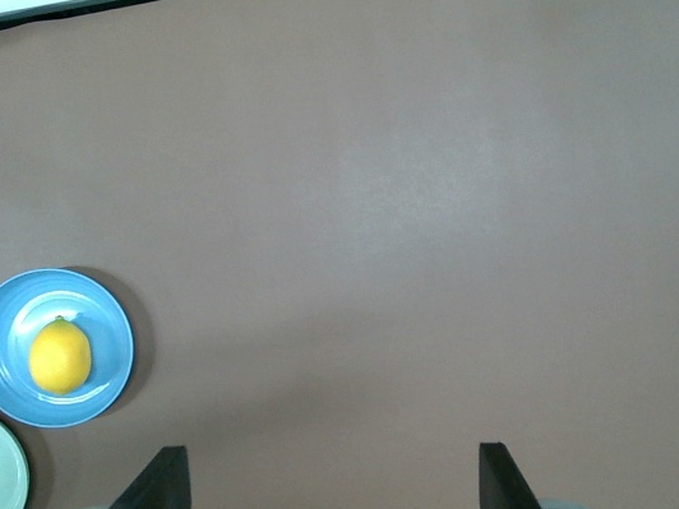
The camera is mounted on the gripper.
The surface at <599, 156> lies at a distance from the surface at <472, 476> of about 448 millimetres.
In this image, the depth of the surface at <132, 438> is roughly 642 millimetres.
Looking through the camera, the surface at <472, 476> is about 626 millimetres away.
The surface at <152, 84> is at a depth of 639 millimetres.
